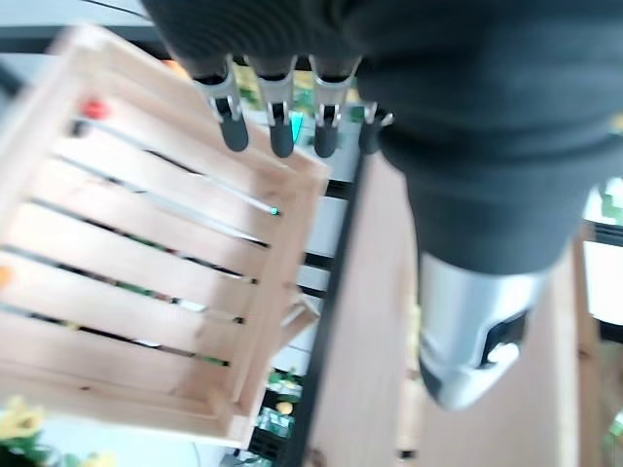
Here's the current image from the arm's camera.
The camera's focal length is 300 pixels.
**How far back from the lens is the spot at (537, 235)? I need it in inches.**
The distance between the camera and the spot at (537, 235) comes out to 2.6 in.

**Find the depth of the spot at (243, 216). I need it in inches.**
The spot at (243, 216) sits 19.9 in from the camera.

**Would you say the spot at (516, 107) or the spot at (211, 373) is farther from the camera?**
Between the spot at (516, 107) and the spot at (211, 373), the greater distance from the camera belongs to the spot at (211, 373).

**Say the depth of the spot at (241, 21). I need it in inches.**
Seen from the camera, the spot at (241, 21) lies at a depth of 2.8 in.

**I want to know how far the spot at (219, 288) is from the spot at (241, 21). I need it in inches.**
Between the spot at (219, 288) and the spot at (241, 21), the distance is 17.6 in.

**What is the distance between the camera and the spot at (219, 288)? I need it in inches.**
The depth of the spot at (219, 288) is 18.9 in.

